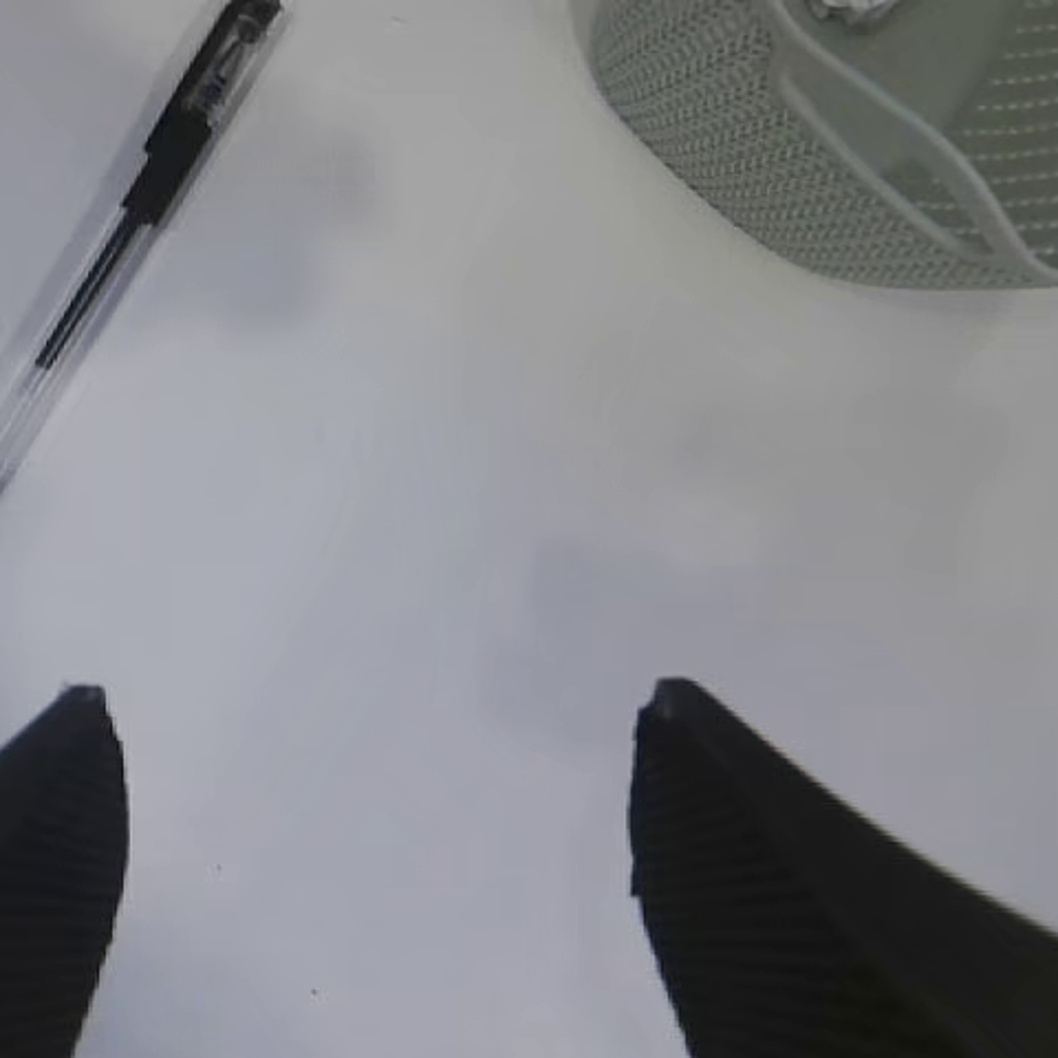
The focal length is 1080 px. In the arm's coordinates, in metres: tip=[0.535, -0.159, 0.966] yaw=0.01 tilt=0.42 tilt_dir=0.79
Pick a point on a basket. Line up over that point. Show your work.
Basket: pixel (821, 153)
Where the gripper would land: (163, 499)
Error right in the picture ~ 0.151 m
Error up in the picture ~ 0.085 m
Picture right, in the arm's axes = (cos(yaw), sin(yaw)) = (cos(0.01), sin(0.01)) = (1.000, 0.010)
Picture up, in the arm's axes = (-sin(yaw), cos(yaw)) = (-0.010, 1.000)
Move = error right * picture right + error up * picture up = 0.151 * (1.000, 0.010) + 0.085 * (-0.010, 1.000) = (0.150, 0.087) m
Target = tip + move = (0.535, -0.159) + (0.150, 0.087) = (0.685, -0.072) m
Distance to move = sqrt(0.150**2 + 0.087**2) = 0.173 m
Lined up already (within 0.02 m)? 0.173 >= 0.02, so no
